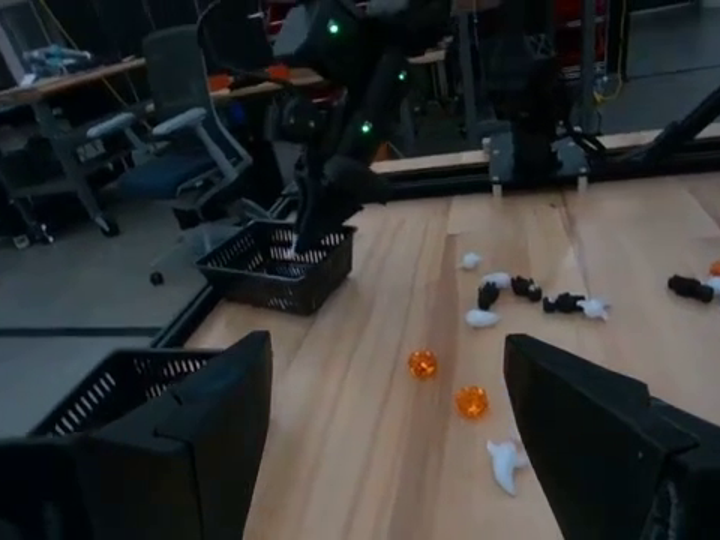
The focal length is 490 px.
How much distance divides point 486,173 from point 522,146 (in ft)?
0.248

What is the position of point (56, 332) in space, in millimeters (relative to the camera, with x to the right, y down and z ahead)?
(-1462, 300, 2341)

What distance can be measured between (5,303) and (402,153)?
242.7 centimetres

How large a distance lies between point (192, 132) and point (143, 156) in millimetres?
924

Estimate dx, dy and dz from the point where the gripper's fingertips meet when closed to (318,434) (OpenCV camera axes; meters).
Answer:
(-0.042, 0.101, 0.247)

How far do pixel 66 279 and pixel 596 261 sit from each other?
309.6 cm

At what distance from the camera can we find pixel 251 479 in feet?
0.296

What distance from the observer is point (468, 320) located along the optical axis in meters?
0.432

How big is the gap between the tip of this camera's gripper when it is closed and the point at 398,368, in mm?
298

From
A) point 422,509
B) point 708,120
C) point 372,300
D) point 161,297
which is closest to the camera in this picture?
point 422,509

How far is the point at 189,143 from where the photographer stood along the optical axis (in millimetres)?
2377

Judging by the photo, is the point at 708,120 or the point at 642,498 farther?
the point at 708,120

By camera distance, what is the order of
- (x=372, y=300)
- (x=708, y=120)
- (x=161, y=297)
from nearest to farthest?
(x=372, y=300)
(x=708, y=120)
(x=161, y=297)

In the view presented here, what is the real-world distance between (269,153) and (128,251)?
3.557 ft

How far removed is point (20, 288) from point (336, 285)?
3.105 meters

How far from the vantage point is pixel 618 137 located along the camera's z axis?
0.722 meters

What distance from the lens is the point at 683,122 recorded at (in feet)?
1.915

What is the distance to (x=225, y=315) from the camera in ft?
1.731

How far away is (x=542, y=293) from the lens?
44.8cm

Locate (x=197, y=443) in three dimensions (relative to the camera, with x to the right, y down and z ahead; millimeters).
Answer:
(-21, 23, 63)

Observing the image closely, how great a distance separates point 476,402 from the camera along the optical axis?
1.121ft

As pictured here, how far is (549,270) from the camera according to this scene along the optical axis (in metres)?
0.477

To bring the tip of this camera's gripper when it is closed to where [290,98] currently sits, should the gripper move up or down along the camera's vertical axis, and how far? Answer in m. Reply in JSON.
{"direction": "up", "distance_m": 0.171}

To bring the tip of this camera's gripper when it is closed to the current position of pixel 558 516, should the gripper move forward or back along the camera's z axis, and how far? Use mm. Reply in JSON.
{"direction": "back", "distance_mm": 22}

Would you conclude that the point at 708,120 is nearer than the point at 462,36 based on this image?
Yes

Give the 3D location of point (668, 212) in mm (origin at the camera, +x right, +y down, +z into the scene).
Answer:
(339, -63, 525)

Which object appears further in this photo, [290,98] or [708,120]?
[708,120]
